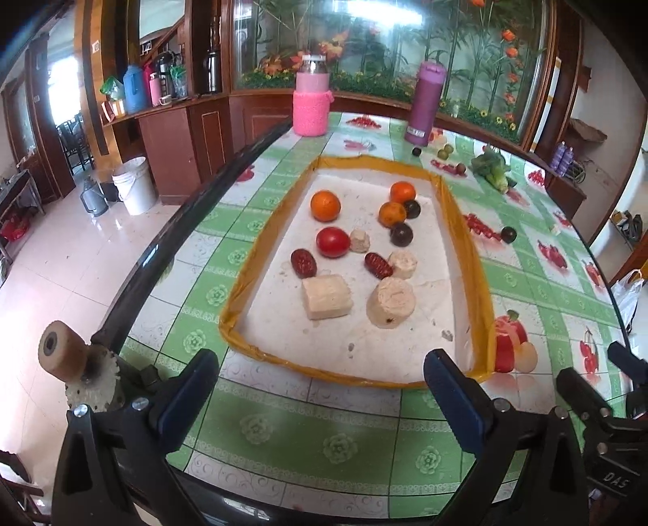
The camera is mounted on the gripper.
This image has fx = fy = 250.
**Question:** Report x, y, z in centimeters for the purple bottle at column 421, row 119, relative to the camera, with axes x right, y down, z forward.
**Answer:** 23.6, -37.0, 45.6

